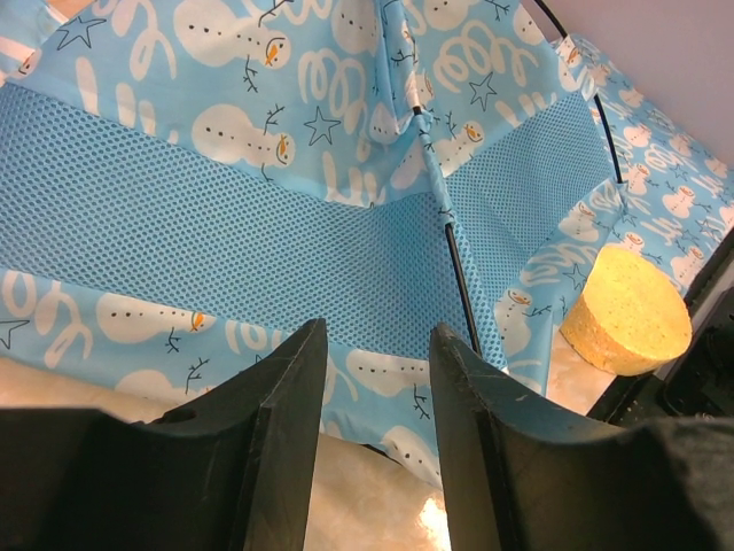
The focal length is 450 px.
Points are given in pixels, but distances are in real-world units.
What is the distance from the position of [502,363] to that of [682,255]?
344 mm

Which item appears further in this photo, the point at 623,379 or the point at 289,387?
the point at 623,379

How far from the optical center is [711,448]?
3.2 centimetres

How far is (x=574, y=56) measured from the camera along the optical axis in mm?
362

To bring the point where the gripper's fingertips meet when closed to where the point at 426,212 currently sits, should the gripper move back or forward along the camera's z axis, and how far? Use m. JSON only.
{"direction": "forward", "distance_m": 0.097}

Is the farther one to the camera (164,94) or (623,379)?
(623,379)

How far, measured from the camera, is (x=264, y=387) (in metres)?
0.090

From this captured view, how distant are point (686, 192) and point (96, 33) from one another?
586mm

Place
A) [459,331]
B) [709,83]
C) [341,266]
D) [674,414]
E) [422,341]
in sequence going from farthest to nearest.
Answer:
[709,83] > [674,414] > [341,266] > [422,341] > [459,331]

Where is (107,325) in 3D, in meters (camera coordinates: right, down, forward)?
(-0.144, 0.027, 0.240)

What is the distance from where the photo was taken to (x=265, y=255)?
0.269 m

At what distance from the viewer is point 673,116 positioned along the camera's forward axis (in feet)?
2.029

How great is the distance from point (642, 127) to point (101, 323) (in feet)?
2.075

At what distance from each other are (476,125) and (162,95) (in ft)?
0.700

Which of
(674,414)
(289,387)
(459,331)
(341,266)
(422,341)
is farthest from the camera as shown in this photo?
(674,414)

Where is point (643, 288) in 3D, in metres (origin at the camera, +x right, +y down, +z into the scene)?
(0.229, 0.010, 0.376)

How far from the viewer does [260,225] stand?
0.271 metres

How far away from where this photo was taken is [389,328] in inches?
10.35

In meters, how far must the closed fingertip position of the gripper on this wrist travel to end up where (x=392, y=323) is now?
0.115

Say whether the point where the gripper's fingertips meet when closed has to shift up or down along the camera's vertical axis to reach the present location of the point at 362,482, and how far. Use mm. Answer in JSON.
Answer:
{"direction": "down", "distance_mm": 107}

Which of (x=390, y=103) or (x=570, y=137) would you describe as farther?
(x=570, y=137)

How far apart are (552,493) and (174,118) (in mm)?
257

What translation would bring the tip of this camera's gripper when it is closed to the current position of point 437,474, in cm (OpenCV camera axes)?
(3.1, 7.8, 7.0)

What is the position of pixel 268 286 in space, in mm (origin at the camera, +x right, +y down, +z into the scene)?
(-62, 6, 266)

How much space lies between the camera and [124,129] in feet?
0.773

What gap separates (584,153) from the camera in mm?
385

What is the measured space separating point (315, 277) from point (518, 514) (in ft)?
0.727
